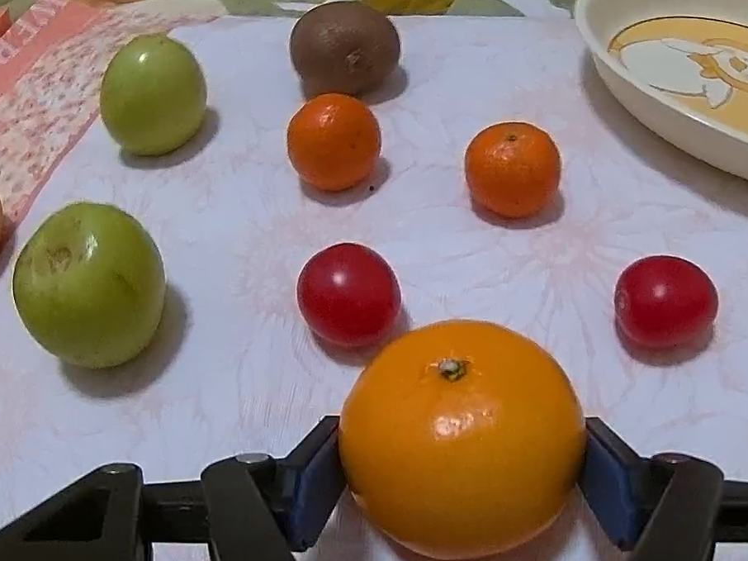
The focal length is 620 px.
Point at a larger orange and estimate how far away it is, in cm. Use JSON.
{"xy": [460, 429], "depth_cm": 11.3}
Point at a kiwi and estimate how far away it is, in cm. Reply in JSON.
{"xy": [341, 45], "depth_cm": 26.3}
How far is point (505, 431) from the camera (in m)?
0.114
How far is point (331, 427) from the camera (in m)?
0.133
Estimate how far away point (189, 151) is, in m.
0.263
